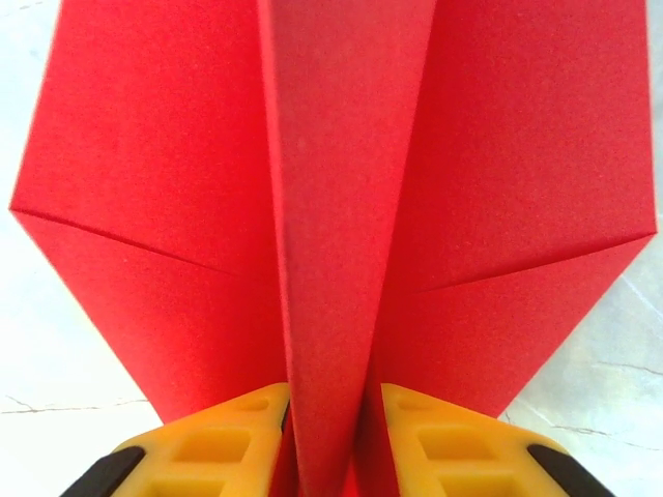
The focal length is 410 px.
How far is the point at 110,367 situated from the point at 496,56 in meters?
0.11

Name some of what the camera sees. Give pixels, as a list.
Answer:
- paper plane (343, 155)

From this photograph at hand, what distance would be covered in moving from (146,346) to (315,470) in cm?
4.5

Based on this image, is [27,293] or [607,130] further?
[27,293]

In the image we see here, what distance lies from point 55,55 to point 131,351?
0.06 m

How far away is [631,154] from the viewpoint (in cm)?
7.3

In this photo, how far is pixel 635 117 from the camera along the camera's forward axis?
7.2 cm

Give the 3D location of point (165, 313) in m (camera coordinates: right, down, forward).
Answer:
(-0.035, 0.014, 0.087)

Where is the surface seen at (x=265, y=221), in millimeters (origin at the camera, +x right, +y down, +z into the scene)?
(-12, -6, 81)

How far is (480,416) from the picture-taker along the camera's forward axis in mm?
72

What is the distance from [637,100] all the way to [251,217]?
2.87 inches

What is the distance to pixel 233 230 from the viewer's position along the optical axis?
0.08 m

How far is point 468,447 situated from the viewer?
2.67 inches

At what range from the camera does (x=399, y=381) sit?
8.8 centimetres

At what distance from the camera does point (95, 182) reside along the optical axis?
79 mm

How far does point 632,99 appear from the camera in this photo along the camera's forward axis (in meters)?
0.07
